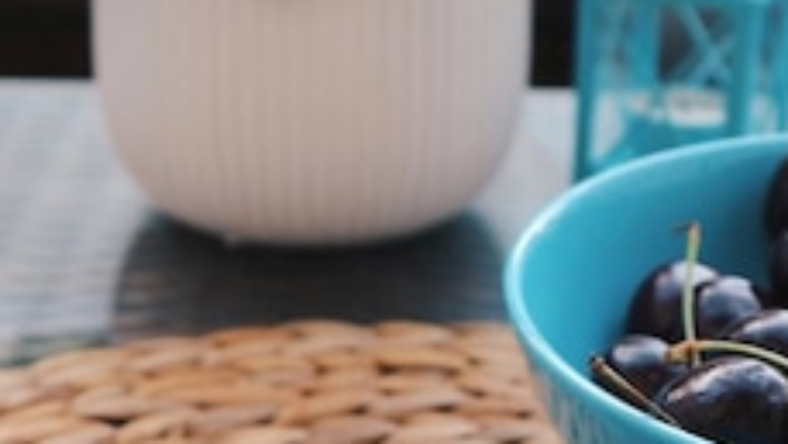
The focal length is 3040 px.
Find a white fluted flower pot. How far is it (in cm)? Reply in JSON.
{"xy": [304, 63], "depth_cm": 73.3}
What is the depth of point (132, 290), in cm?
74.2
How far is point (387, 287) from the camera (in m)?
0.74
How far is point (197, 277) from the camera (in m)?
0.75
